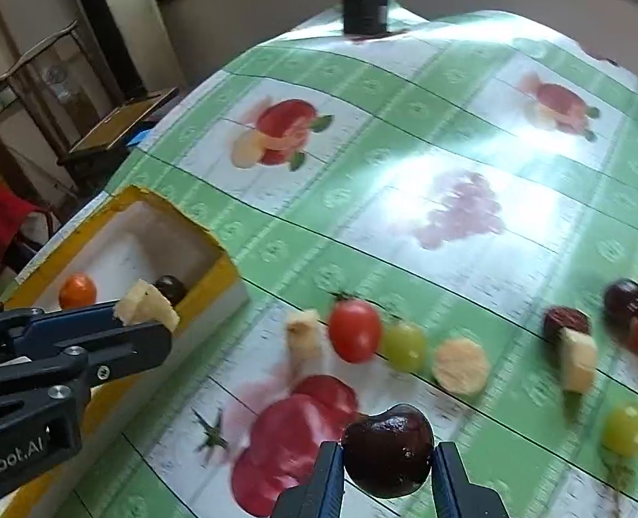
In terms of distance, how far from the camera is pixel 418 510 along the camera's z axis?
159 mm

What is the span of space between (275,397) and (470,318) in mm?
122

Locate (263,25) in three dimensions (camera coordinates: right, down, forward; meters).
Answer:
(-0.267, -1.005, 1.497)

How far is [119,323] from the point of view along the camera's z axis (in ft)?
0.514

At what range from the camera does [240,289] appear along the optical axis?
0.261 m

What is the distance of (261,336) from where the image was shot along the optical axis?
0.248 meters

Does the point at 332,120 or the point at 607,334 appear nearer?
the point at 607,334

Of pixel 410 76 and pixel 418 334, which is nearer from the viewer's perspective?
pixel 418 334

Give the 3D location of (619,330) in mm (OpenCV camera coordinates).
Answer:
(180, 34, 192)

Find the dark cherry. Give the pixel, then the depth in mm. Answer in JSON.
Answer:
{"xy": [387, 459], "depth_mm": 103}

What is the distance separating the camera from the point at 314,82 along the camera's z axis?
1.275 feet

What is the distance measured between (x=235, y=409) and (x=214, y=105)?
332mm

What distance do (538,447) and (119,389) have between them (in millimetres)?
234

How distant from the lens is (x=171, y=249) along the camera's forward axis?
0.321 metres

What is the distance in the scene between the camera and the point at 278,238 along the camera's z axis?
0.304 meters

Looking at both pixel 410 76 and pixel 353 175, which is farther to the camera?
pixel 410 76

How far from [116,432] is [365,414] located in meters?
0.163

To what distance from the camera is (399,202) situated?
0.983 feet
